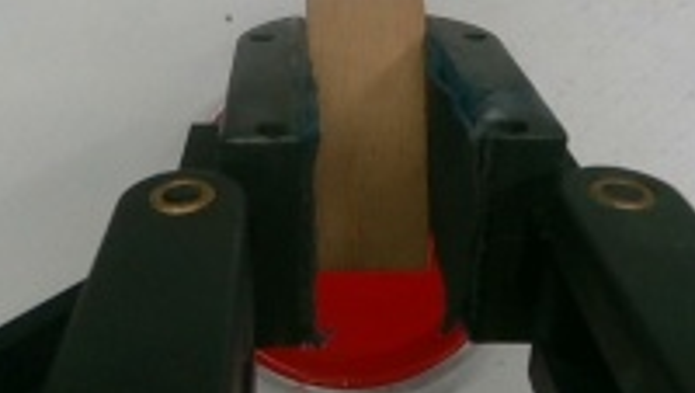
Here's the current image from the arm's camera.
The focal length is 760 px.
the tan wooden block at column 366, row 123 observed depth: 102 mm
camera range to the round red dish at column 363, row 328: 167 mm
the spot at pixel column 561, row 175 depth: 83 mm
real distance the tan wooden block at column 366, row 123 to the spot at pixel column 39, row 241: 119 mm
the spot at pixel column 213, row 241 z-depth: 71 mm
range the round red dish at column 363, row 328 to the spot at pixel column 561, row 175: 92 mm
